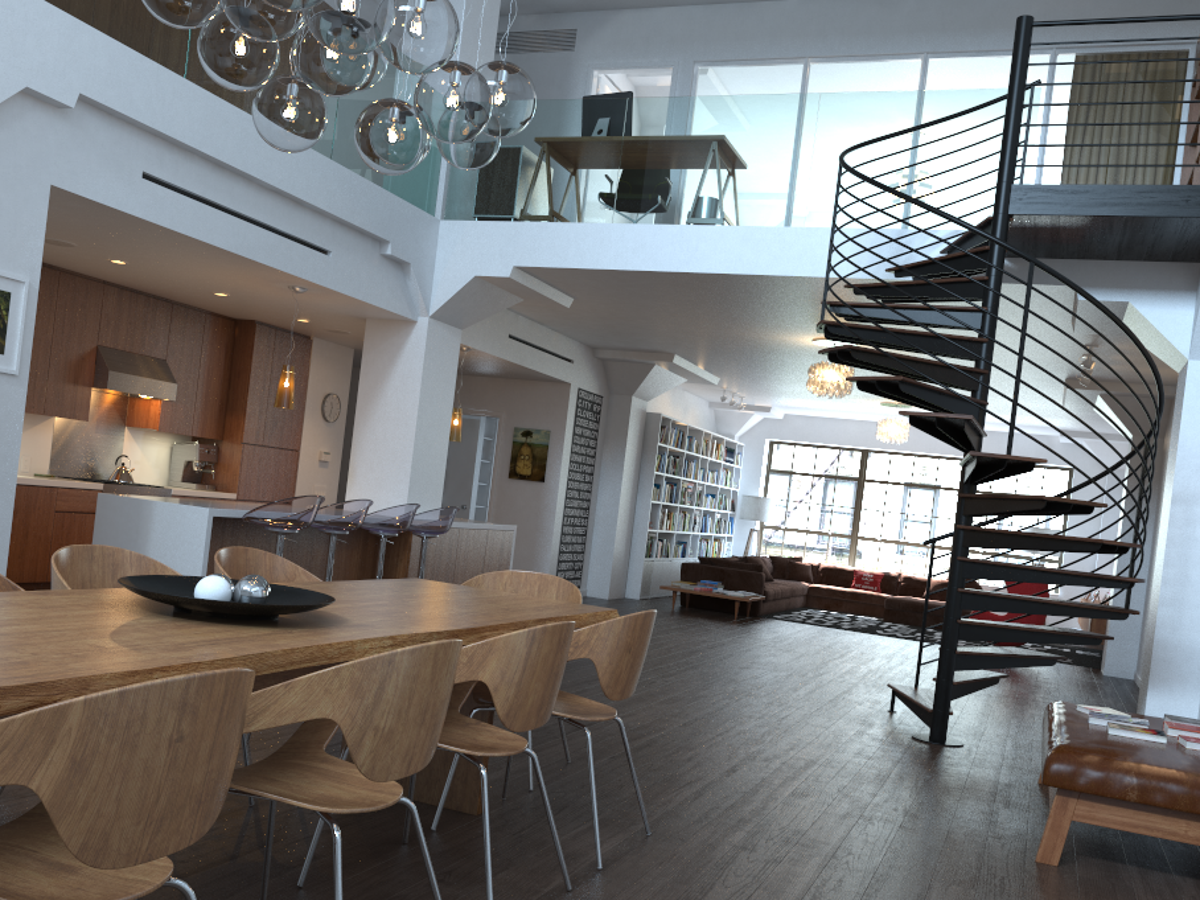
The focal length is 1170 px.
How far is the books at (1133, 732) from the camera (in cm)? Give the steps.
Edges: (1107, 729), (1166, 737)
Actual span ~ 26.0 cm
Span in pixels = sqrt((1166 - 1107)**2 + (737 - 729)**2) = 60 px
Distance = focal length * actual span / span in pixels = 1170 * 26.0 / 60 = 507.0 cm
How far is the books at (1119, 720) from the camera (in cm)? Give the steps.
Edges: (1088, 718), (1148, 723)
Actual span ~ 27.5 cm
Span in pixels = sqrt((1148 - 1088)**2 + (723 - 718)**2) = 60 px
Distance = focal length * actual span / span in pixels = 1170 * 27.5 / 60 = 536.2 cm
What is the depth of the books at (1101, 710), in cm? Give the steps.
Edges: (1076, 708), (1131, 715)
Actual span ~ 26.8 cm
Span in pixels = sqrt((1131 - 1076)**2 + (715 - 708)**2) = 55 px
Distance = focal length * actual span / span in pixels = 1170 * 26.8 / 55 = 570.1 cm
